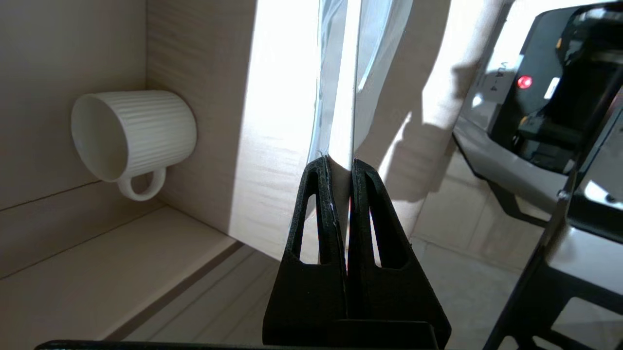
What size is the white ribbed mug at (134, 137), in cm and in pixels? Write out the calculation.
True size ≈ 12.2 cm
Edges: (132, 91), (137, 201)
Apparent size = sqrt((137 - 132)^2 + (201 - 91)^2) = 110 px
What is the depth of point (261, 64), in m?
0.323
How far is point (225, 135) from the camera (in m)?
0.365
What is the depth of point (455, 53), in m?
0.255
